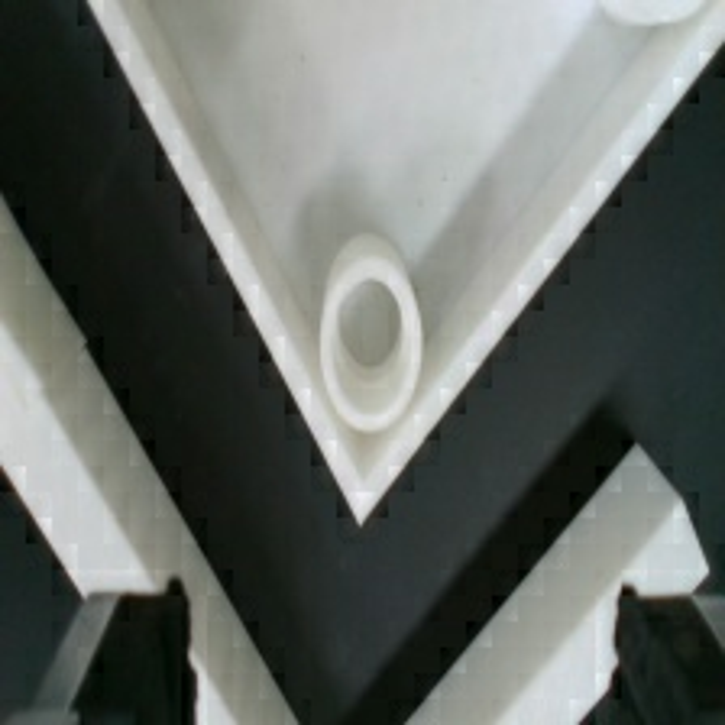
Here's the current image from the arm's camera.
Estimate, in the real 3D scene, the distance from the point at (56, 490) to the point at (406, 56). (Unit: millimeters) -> 141 mm
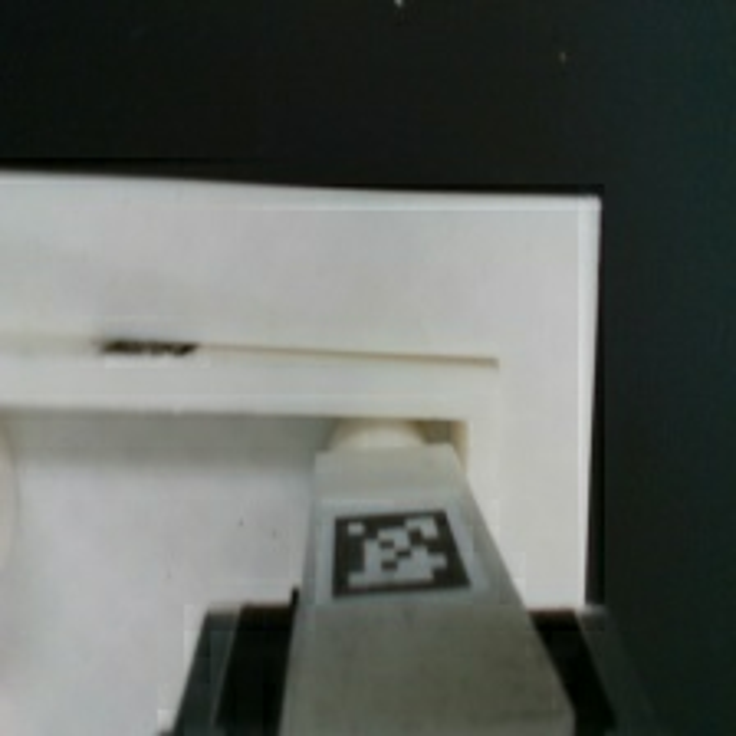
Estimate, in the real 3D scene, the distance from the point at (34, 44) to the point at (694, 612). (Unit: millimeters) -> 201 mm
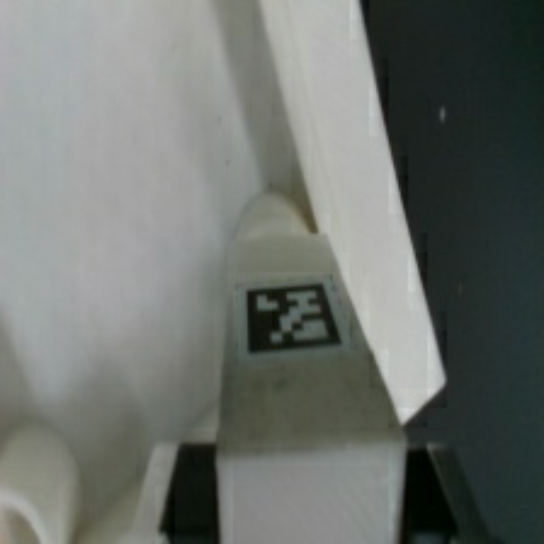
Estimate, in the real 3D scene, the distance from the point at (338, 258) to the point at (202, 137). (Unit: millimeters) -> 58 mm
